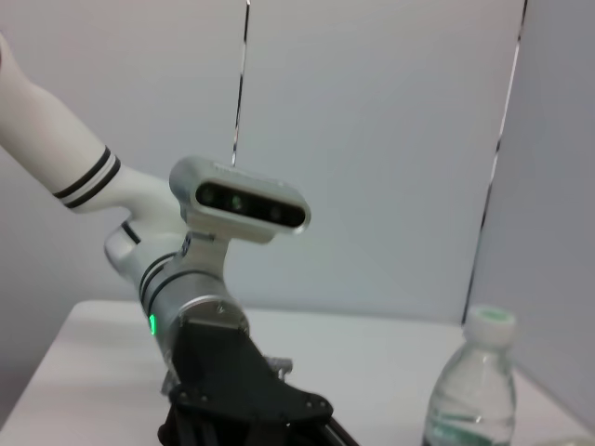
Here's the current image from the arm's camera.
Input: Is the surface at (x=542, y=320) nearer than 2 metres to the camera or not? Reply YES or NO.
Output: YES
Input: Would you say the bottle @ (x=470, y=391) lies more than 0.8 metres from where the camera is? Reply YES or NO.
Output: NO
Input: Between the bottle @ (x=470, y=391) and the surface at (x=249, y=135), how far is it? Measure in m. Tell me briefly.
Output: Estimated: 0.520 metres.
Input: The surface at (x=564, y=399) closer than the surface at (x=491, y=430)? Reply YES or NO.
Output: NO
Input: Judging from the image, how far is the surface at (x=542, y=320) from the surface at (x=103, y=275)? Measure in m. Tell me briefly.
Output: Close to 0.602 metres.
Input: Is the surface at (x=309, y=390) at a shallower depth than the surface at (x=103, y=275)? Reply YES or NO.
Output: YES
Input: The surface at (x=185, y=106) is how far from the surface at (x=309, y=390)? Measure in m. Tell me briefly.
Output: 0.417 metres or so.
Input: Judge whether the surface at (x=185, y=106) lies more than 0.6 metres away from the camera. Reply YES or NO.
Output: YES
